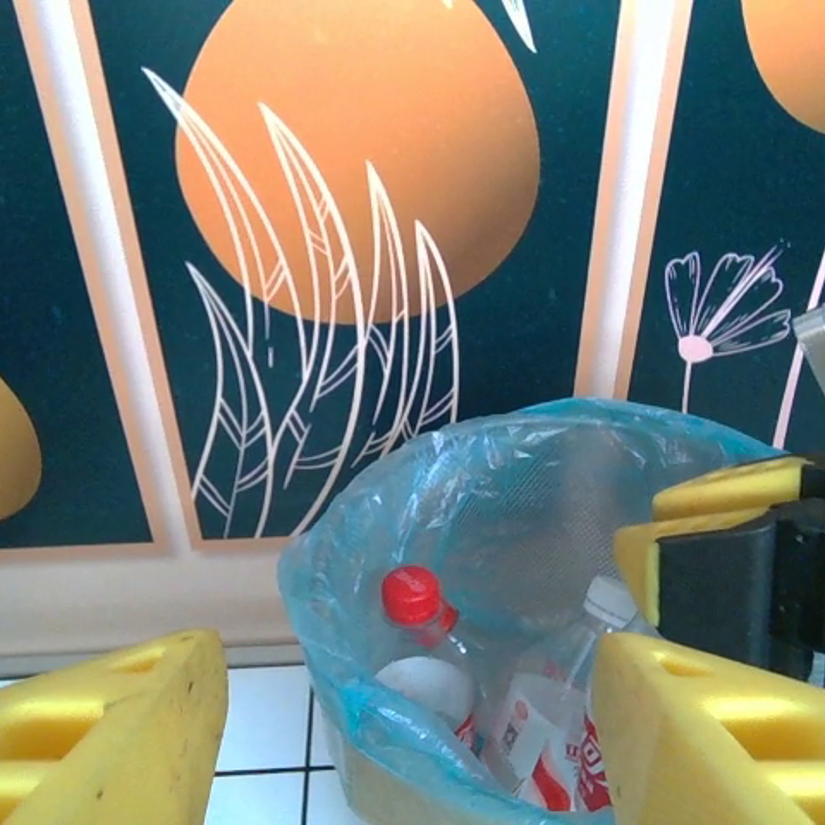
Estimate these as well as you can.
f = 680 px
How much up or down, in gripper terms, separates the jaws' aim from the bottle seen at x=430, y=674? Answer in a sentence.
The bottle seen at x=430, y=674 is 222 mm down.
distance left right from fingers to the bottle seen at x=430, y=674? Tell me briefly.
Looks like 15 mm right.
